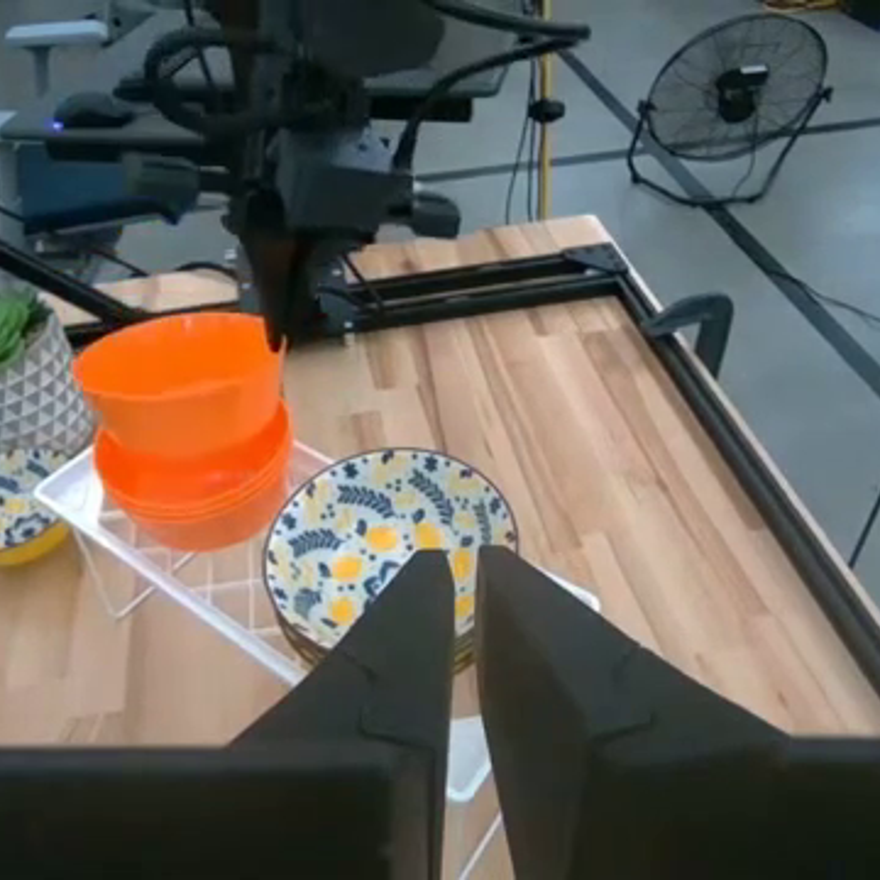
approach-axis distance from fingertips to the top patterned bowl at x=399, y=502 = 30cm
